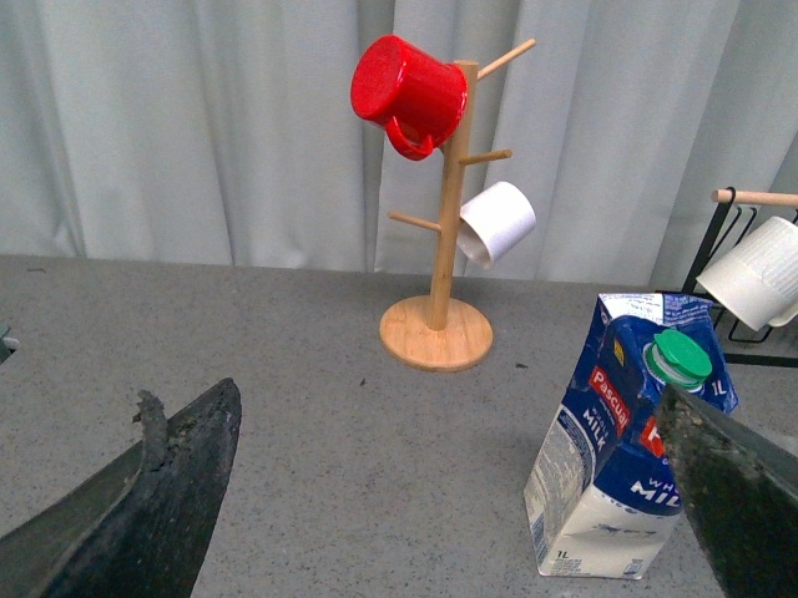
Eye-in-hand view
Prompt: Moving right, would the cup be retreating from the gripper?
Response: Yes

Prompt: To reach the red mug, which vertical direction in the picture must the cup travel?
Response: up

